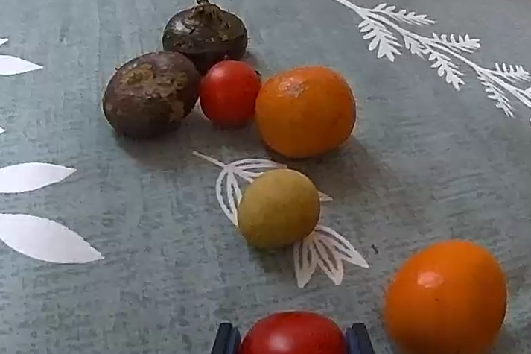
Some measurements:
**If a finger tracing straight across the picture must touch the round orange seen at column 444, row 303 before the yellow-green fruit seen at column 279, row 209, does it start from the right or left? Answer in JSON.**
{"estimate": "right"}

**Rotate the picture 90 degrees clockwise: which edge, bottom or top, is the round orange seen at column 444, row 303 now closer to? Answer in JSON.**
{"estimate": "bottom"}

**Leaving out the nearer of the round orange seen at column 444, row 303 and the small tomato seen at column 229, row 92 to the camera, is the small tomato seen at column 229, row 92 the one left? Answer in JSON.**
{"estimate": "yes"}

**In a depth map where nearer surfaces are rendered brighter, which of the small tomato seen at column 229, row 92 or the round orange seen at column 444, row 303 would appear brighter? Answer in JSON.**
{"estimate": "the round orange"}

**If a gradient fades the image to black at its top edge, which of the round orange seen at column 444, row 303 or the small tomato seen at column 229, row 92 would be dimmed more? Answer in JSON.**
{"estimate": "the small tomato"}

